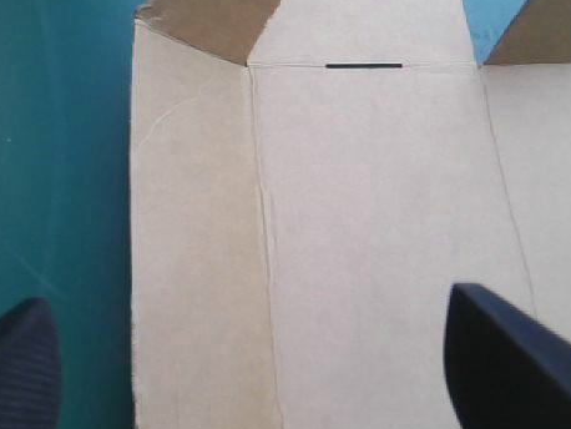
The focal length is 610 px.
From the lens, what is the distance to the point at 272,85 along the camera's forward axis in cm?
45.7

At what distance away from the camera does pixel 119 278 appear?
0.399 metres

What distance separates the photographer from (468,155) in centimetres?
46.3

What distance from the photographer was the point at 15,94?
1.398ft

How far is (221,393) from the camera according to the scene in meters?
0.376

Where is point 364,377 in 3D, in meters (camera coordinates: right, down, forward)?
(0.049, 0.102, 0.403)

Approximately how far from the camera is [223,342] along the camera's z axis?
38.7cm

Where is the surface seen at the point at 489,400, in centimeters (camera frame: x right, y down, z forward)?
(3.3, 3.0, 10.6)

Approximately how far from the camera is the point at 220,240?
1.339 ft

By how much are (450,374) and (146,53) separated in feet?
1.125

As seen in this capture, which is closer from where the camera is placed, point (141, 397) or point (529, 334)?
point (529, 334)

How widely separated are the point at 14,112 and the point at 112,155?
0.251 ft

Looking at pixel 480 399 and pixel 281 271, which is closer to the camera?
pixel 480 399

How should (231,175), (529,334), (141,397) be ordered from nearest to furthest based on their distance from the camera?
1. (529,334)
2. (141,397)
3. (231,175)

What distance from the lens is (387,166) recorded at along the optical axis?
1.478 ft

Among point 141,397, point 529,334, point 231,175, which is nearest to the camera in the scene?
point 529,334

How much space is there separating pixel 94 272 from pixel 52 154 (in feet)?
0.294

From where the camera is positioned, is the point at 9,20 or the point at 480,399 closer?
the point at 480,399

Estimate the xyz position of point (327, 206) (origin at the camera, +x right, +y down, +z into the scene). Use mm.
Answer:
(29, -6, 435)

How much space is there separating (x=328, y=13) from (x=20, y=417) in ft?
1.430

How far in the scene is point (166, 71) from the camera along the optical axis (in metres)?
0.416

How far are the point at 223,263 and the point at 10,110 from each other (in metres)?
0.187

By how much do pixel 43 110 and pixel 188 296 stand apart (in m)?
0.172
